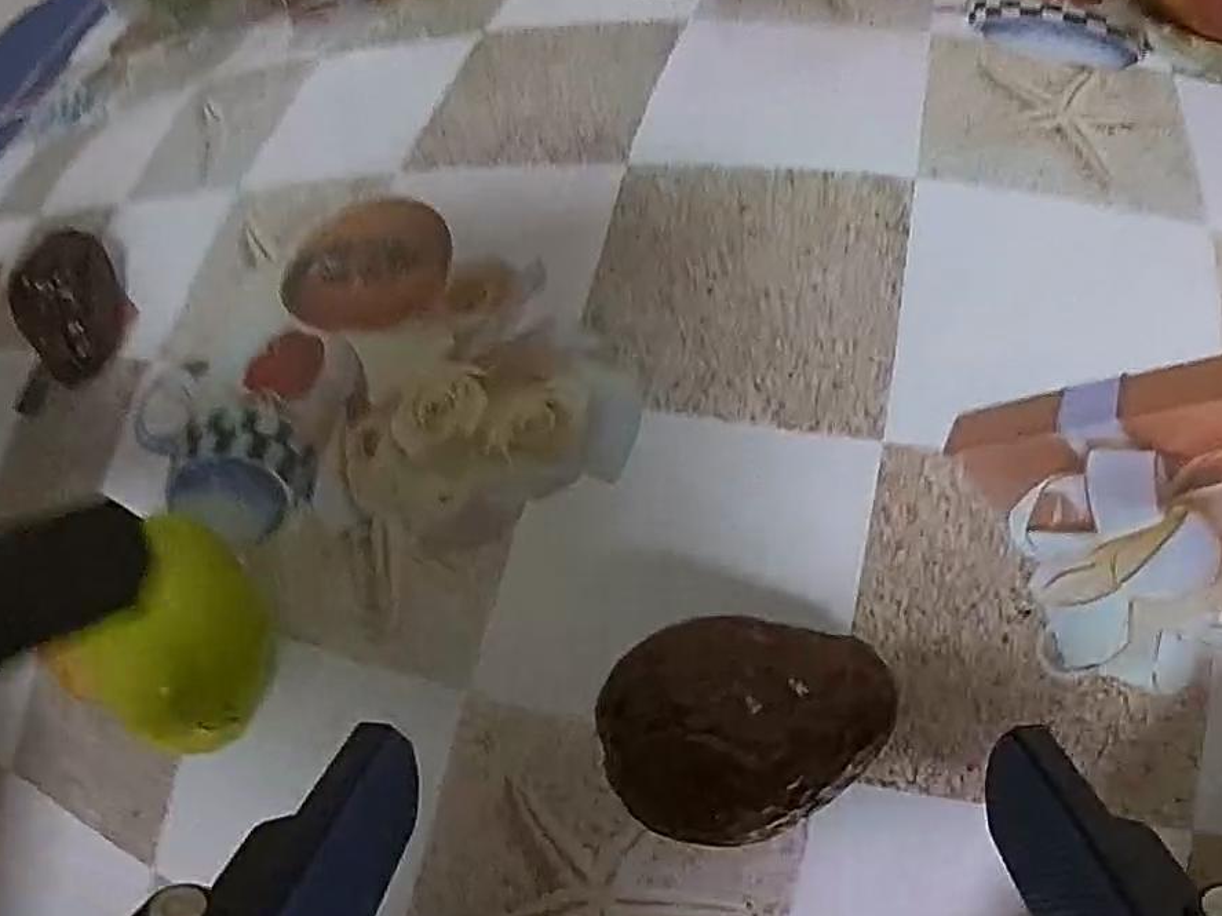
If the picture were mirrored vertically, on which side of the green mango would the dark brown wrinkled fruit at pixel <744, 729> show up, left or right? Answer: right
Is the pixel column number of the green mango lower than that of the image's centre column? Answer: yes
